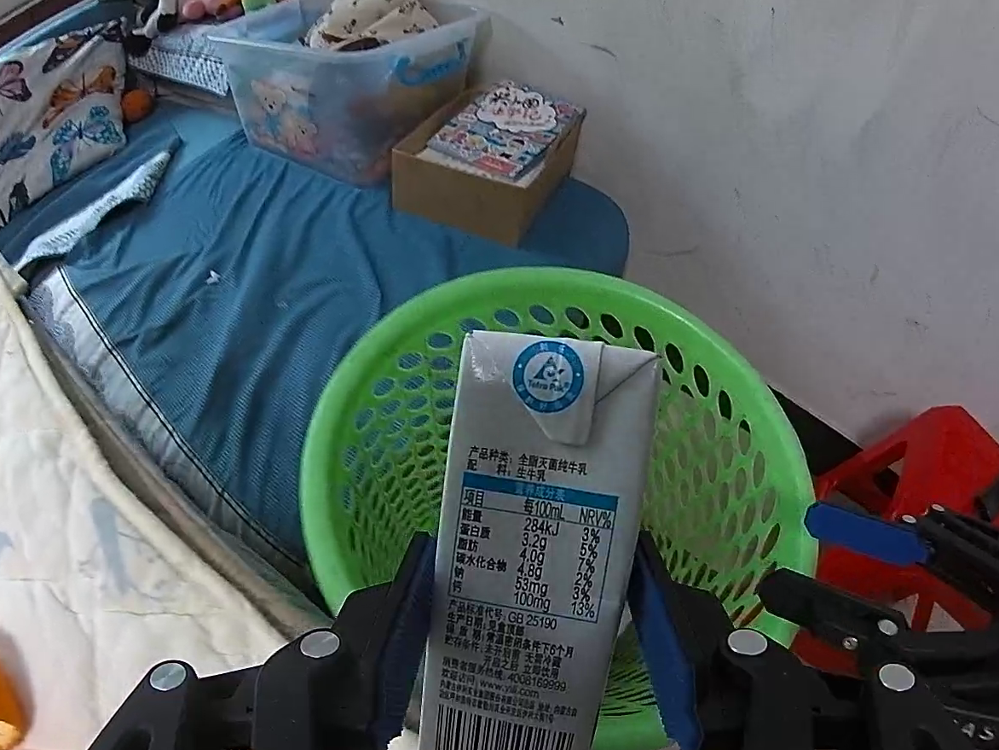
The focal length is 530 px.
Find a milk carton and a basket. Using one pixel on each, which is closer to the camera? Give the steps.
Milk carton: pixel (539, 558), depth ≈ 10.1 cm
Basket: pixel (349, 394), depth ≈ 25.5 cm
Compare the depths: 10.1 < 25.5
Closer to the camera: milk carton
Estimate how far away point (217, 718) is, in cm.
6.1
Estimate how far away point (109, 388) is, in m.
0.530
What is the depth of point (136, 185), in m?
0.689
